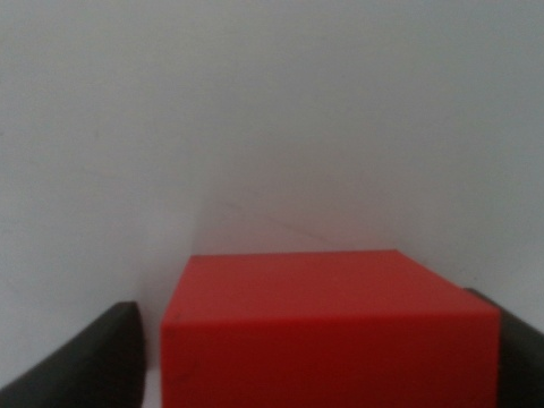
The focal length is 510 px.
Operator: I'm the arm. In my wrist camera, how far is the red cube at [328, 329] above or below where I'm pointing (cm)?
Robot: up by 2.1
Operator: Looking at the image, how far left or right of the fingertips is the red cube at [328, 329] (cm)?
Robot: right by 0.2
